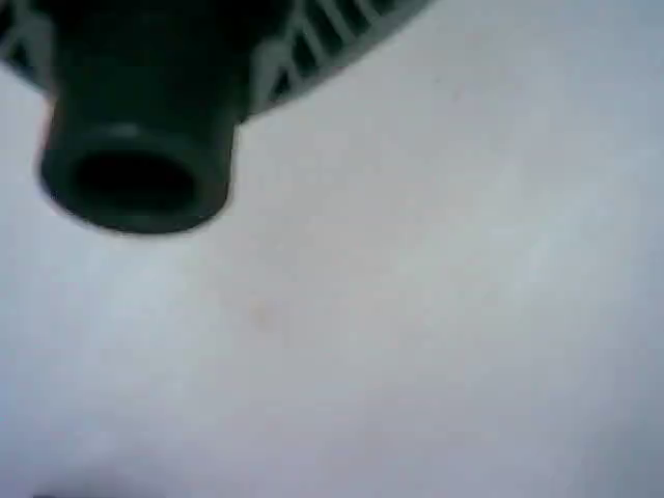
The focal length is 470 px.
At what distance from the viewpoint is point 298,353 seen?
219 mm

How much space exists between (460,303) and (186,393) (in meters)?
0.137

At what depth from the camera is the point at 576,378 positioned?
22.6 cm

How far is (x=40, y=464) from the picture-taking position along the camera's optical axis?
0.620 ft

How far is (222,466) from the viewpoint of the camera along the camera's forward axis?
0.196 m

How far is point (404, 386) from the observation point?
217 mm

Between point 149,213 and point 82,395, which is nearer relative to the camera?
point 149,213

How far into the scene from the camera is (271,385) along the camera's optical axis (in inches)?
8.32

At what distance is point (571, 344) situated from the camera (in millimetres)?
233

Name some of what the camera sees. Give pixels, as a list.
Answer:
- black sleeve (136, 167)

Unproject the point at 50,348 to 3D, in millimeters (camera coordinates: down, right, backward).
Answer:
(47, -122, -210)

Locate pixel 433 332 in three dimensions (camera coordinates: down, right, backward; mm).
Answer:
(44, 52, -229)

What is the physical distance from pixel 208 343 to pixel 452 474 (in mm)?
122

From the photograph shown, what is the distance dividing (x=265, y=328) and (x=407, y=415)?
76 mm

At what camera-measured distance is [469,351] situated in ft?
0.744
